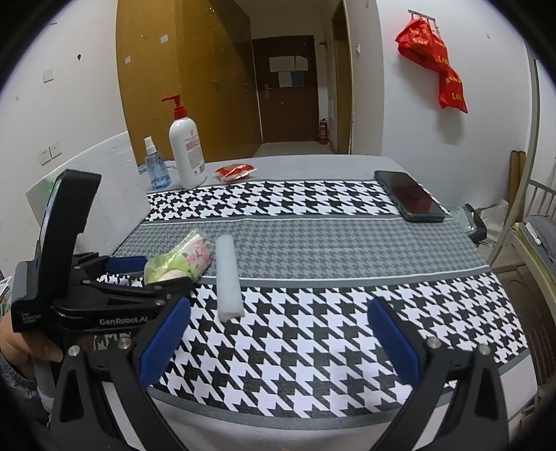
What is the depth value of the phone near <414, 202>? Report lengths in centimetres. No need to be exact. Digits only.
28
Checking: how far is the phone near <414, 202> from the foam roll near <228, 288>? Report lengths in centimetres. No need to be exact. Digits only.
29
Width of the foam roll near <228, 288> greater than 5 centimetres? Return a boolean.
False
